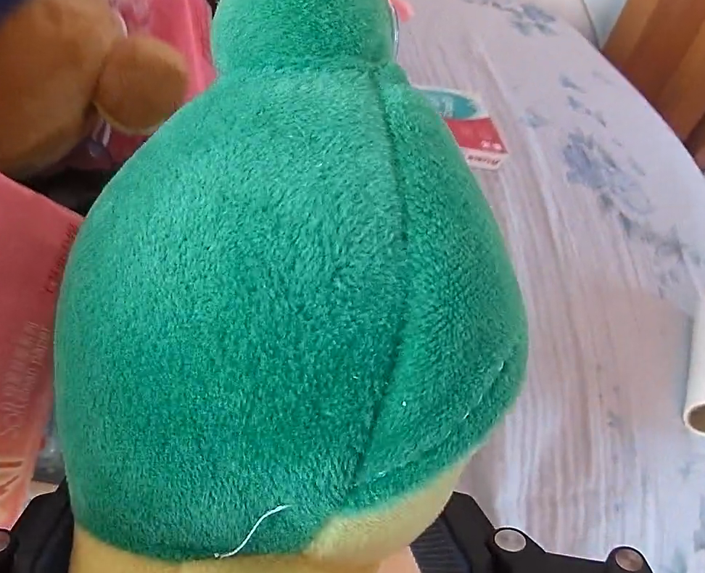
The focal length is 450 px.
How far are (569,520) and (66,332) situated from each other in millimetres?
247

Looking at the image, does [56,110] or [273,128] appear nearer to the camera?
[273,128]

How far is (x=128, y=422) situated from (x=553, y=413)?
0.757ft

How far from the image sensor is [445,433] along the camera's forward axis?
0.064 metres

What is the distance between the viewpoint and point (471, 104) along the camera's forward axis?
1.050 ft

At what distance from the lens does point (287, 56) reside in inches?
2.59

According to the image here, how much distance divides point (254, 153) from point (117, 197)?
0.080 feet

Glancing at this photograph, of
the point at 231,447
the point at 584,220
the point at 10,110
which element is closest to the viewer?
the point at 231,447

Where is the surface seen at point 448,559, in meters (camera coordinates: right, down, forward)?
(0.021, 0.051, 0.075)

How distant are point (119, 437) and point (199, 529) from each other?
0.062 feet

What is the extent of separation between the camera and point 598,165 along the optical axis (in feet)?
1.161

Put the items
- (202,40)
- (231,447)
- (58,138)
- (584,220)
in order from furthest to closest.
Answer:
(584,220), (202,40), (58,138), (231,447)

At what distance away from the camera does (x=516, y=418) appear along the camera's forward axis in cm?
22.3

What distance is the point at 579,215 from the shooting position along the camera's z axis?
1.023 feet

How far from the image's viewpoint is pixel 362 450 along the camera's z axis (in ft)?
0.200

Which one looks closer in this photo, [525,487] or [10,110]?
[10,110]

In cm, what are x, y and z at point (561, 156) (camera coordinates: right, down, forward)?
(18.1, -11.1, 34.4)

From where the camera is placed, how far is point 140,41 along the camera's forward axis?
139 mm

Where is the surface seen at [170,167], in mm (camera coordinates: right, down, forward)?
(-27, -18, 62)

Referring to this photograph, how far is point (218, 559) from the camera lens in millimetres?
58

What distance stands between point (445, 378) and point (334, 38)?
0.055 m

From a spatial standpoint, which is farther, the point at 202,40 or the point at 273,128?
the point at 202,40

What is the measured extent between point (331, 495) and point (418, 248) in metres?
0.037
